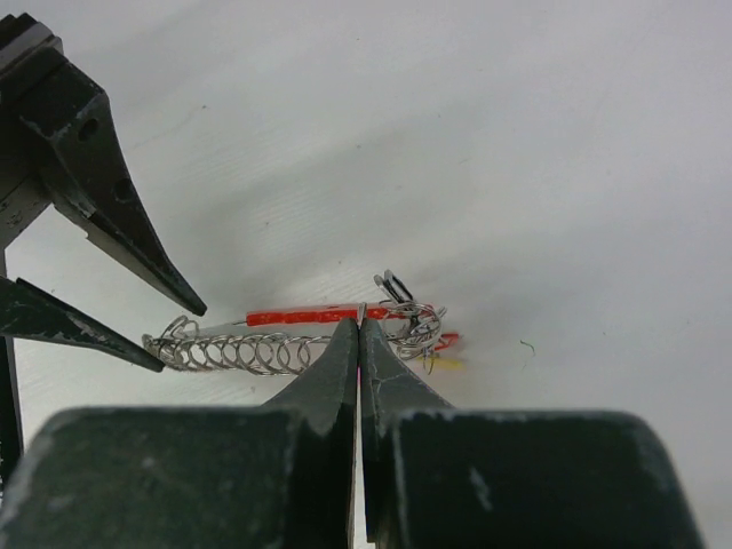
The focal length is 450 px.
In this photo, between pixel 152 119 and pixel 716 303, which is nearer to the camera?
pixel 716 303

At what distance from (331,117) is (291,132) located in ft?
0.099

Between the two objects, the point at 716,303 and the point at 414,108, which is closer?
the point at 716,303

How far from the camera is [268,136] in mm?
317

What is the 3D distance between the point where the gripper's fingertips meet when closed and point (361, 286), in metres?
0.122

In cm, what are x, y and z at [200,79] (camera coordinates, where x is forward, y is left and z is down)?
(34.5, 12.9, -15.3)

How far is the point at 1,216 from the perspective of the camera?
15.4 centimetres

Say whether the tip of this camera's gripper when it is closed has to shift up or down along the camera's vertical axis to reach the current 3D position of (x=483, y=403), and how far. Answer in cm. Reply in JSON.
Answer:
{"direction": "down", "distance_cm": 5.2}

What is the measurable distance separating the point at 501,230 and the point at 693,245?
0.105m

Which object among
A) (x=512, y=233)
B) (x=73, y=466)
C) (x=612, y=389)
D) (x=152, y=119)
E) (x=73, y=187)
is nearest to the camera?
(x=73, y=466)

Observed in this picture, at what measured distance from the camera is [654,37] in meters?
0.293

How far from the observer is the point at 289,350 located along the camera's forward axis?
0.262 metres

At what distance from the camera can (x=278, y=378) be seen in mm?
261

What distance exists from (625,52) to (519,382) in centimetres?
23.1

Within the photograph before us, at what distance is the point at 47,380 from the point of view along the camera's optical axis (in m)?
0.287

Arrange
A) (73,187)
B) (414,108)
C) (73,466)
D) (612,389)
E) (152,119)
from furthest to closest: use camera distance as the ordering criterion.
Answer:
(152,119) > (414,108) > (612,389) > (73,187) > (73,466)

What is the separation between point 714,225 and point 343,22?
0.285 metres

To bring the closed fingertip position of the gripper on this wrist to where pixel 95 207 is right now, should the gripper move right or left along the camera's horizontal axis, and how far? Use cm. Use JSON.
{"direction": "left", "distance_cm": 8.6}

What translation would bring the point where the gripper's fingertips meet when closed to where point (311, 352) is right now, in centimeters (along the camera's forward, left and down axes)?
(10.9, 2.9, 2.7)

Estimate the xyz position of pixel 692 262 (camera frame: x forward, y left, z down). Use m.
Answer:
(0.245, -0.181, -0.008)

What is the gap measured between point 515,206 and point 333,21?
0.205 meters

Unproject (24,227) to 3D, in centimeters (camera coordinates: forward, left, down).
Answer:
(17.6, 13.6, -2.0)

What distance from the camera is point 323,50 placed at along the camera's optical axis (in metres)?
0.334

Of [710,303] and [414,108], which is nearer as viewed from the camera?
[710,303]

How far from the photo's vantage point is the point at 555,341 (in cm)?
24.4

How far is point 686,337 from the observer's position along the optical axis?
9.19 inches

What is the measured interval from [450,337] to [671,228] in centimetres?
14.1
